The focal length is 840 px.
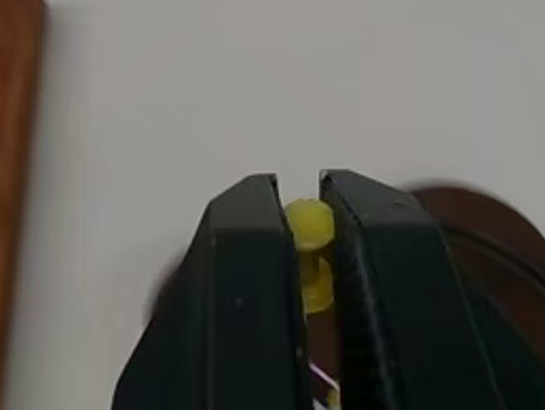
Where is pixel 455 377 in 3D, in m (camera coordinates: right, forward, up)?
(0.014, 0.066, -0.013)

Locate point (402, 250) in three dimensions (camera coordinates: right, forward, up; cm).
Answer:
(1.2, 7.7, -0.4)

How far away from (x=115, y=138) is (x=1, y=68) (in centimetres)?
3.5

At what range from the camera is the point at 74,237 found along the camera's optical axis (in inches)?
7.47

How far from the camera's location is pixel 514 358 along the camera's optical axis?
0.070 metres

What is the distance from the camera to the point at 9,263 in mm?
174

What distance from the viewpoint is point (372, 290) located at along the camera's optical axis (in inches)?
2.89

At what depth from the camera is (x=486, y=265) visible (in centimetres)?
17.7

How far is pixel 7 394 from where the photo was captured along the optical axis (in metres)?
0.165

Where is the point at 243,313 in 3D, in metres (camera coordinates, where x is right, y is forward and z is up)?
(-0.003, 0.070, -0.009)

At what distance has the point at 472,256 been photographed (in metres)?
0.177

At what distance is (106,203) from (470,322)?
5.43 inches

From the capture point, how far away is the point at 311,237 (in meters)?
0.091

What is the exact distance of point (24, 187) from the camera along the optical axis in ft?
0.649
